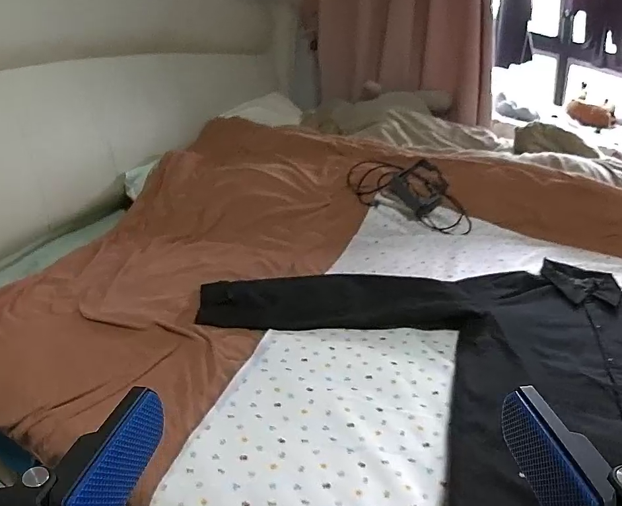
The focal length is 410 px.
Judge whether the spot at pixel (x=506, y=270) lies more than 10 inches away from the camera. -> yes
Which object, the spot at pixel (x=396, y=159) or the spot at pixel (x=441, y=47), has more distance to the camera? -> the spot at pixel (x=441, y=47)
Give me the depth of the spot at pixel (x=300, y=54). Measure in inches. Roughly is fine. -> 68 inches
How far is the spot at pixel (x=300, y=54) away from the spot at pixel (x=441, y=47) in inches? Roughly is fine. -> 25 inches
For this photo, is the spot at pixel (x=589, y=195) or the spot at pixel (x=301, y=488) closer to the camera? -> the spot at pixel (x=301, y=488)
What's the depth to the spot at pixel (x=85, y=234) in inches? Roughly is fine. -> 32 inches
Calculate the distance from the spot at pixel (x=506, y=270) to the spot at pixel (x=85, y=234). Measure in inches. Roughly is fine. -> 35 inches
